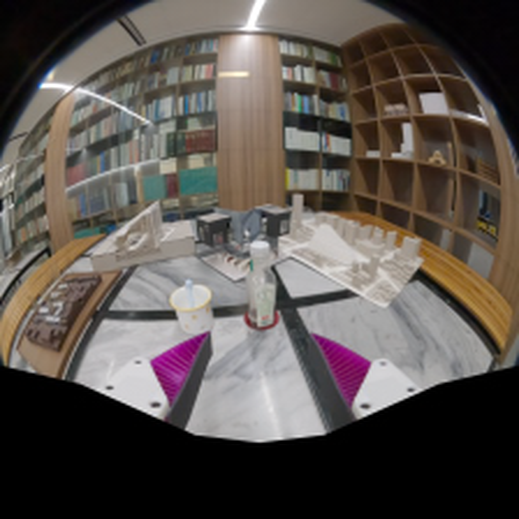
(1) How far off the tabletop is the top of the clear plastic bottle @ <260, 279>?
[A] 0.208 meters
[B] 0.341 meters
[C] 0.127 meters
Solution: A
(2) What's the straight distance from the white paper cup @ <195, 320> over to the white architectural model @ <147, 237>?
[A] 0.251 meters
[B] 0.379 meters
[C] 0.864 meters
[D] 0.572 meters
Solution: D
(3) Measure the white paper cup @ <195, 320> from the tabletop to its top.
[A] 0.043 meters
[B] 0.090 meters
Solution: B
